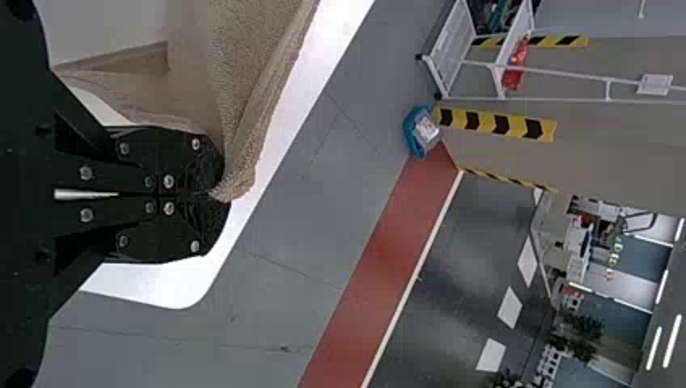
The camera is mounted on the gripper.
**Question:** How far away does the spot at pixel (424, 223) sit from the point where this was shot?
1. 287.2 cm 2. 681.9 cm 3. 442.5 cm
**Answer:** 1.

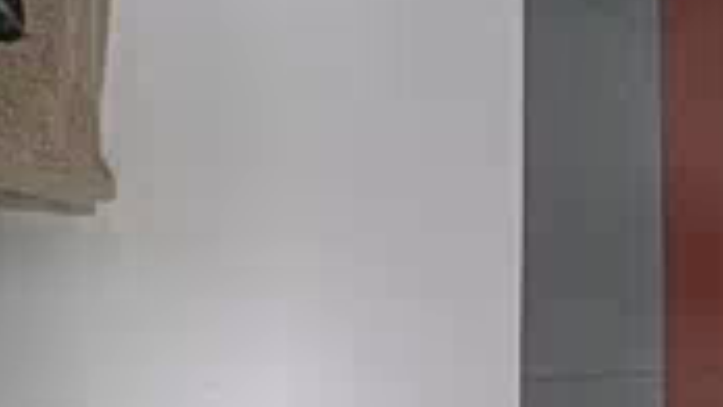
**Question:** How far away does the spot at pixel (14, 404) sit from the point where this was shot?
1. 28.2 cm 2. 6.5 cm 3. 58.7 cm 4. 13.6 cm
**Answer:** 1.

